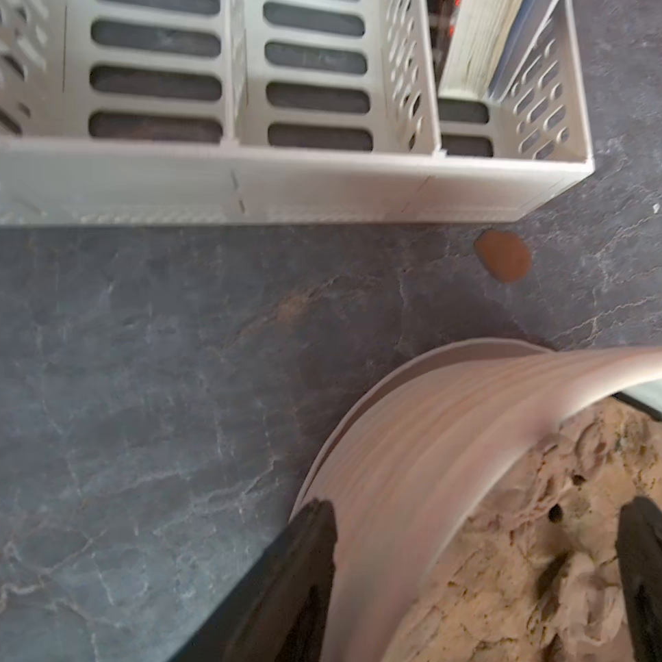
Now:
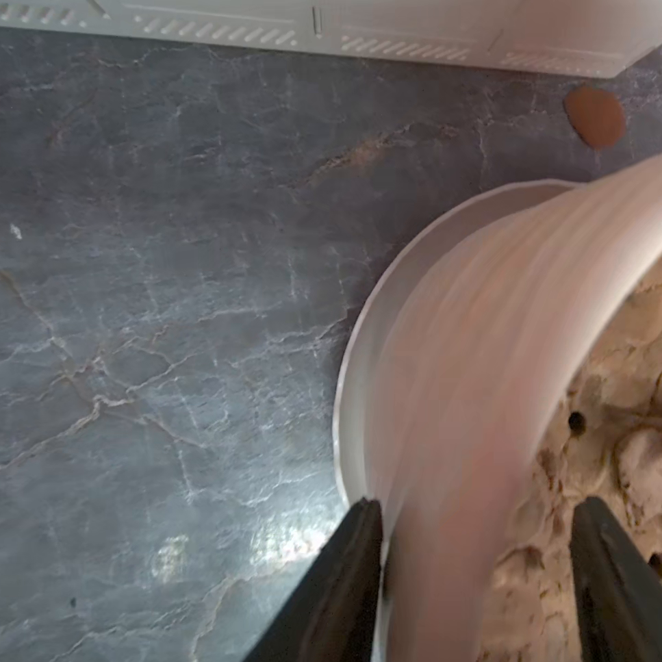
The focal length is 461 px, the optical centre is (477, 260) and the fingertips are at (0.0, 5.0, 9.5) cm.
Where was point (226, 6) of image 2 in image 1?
[158, 201]
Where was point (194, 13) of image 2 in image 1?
[129, 207]
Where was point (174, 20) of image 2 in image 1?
[109, 212]
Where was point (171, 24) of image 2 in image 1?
[107, 215]
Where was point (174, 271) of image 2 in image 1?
[98, 442]
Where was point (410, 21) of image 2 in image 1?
[328, 201]
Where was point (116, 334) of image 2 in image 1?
[32, 515]
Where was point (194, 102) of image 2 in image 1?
[126, 278]
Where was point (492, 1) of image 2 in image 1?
[395, 187]
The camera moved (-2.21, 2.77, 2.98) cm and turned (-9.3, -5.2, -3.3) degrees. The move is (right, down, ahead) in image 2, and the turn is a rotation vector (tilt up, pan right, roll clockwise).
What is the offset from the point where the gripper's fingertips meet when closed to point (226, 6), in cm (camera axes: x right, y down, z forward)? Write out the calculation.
Same point in image 1: (158, 201)
Lens distortion: small, but non-square pixels can throw off triangulation
Estimated depth ≈ 17.9 cm
Right of the camera ≈ -9.8 cm
Down from the camera ≈ -9.2 cm
Offset = (right, down, depth) - fingertips = (-9.8, -9.2, 17.9) - (0.0, 5.0, 9.5) = (-9.8, -14.2, 8.4) cm
Between the fingers? no
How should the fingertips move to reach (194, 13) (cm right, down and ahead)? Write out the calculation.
Same point in image 1: (129, 207)
Lens distortion: small, but non-square pixels can throw off triangulation
Estimated depth ≈ 18.2 cm
Right of the camera ≈ -11.2 cm
Down from the camera ≈ -9.1 cm
Offset = (right, down, depth) - fingertips = (-11.2, -9.1, 18.2) - (0.0, 5.0, 9.5) = (-11.2, -14.1, 8.7) cm
Between the fingers? no
